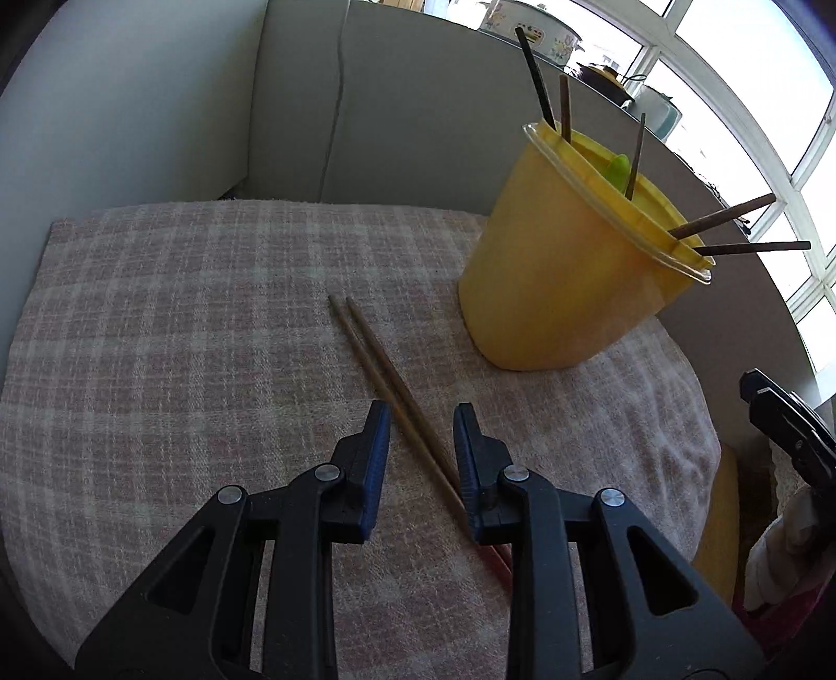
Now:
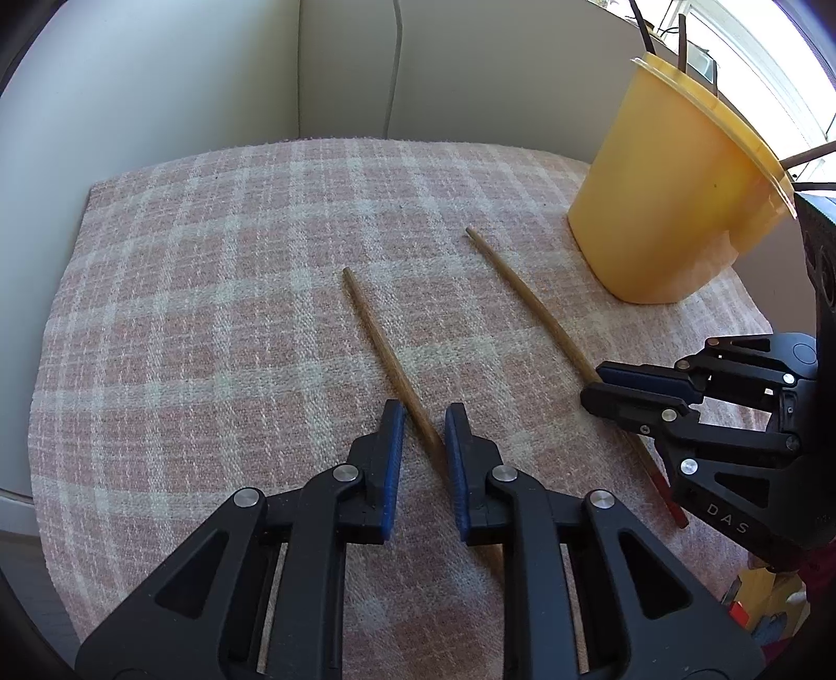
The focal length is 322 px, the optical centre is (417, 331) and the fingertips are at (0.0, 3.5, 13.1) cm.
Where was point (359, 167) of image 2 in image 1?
[316, 232]
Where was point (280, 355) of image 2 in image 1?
[243, 401]
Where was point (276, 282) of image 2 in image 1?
[240, 338]
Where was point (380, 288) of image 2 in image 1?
[324, 349]
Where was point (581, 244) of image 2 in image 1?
[464, 312]
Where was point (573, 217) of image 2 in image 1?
[462, 285]
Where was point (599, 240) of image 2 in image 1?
[482, 310]
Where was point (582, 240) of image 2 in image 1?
[466, 308]
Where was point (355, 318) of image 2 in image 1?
[303, 374]
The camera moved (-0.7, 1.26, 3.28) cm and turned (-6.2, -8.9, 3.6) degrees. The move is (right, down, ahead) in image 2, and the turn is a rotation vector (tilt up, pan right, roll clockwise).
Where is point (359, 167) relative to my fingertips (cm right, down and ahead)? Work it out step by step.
Same point in image 1: (316, 232)
Lens distortion: too large to triangulate
Depth by eye ≈ 17.8 cm
Right of the camera ≈ -3.6 cm
Down from the camera ≈ -10.1 cm
Offset = (right, down, depth) − fingertips = (-3.6, -10.1, 17.8) − (0.0, 3.5, 13.1) = (-3.6, -13.6, 4.7) cm
Between the fingers? no
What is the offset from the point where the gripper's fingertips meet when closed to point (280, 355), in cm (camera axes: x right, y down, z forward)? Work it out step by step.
Same point in image 1: (243, 401)
Lens distortion: too large to triangulate
Depth by eye ≈ 11.1 cm
Right of the camera ≈ -5.1 cm
Down from the camera ≈ 0.9 cm
Offset = (right, down, depth) − fingertips = (-5.1, 0.9, 11.1) − (0.0, 3.5, 13.1) = (-5.1, -2.6, -2.0) cm
Between the fingers? no
